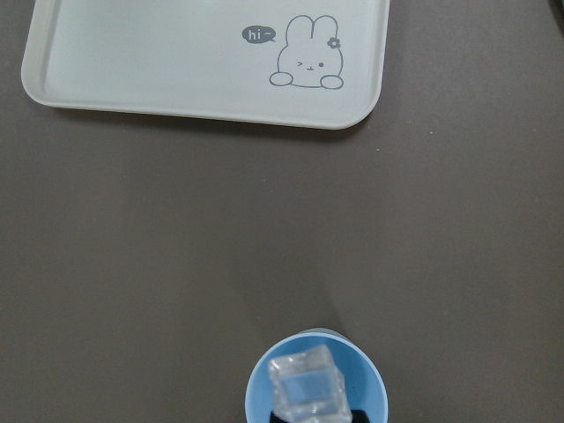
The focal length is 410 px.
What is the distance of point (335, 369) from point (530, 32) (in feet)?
0.979

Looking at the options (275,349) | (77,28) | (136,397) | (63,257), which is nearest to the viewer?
(275,349)

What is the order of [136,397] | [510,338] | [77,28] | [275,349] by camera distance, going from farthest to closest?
[77,28], [136,397], [510,338], [275,349]

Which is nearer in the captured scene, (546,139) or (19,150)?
(546,139)

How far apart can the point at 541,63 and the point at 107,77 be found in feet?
1.155

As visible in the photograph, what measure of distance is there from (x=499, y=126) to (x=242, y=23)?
0.728 ft

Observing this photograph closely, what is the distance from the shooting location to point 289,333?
0.307 meters

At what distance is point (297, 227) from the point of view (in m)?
0.317

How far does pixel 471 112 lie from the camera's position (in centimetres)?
31.2

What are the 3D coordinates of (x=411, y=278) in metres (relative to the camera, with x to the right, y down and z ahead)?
(0.095, 0.050, 0.302)

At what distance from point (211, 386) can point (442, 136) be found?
0.260m

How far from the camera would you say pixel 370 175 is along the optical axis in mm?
315

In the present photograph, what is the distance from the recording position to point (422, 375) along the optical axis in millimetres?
292

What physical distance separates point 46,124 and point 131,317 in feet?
0.609

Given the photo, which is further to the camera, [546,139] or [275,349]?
[546,139]

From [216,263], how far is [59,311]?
0.137 m

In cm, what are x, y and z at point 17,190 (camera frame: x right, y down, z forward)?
(-23.0, -1.7, 35.2)

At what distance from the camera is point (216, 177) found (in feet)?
1.085

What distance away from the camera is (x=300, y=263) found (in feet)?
1.027

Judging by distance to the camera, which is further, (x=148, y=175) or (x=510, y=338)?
(x=148, y=175)

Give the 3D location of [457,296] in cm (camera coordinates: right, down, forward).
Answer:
(12.7, 6.3, 29.6)

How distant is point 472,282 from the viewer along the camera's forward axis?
0.296 m

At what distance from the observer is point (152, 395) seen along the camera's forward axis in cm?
31.4
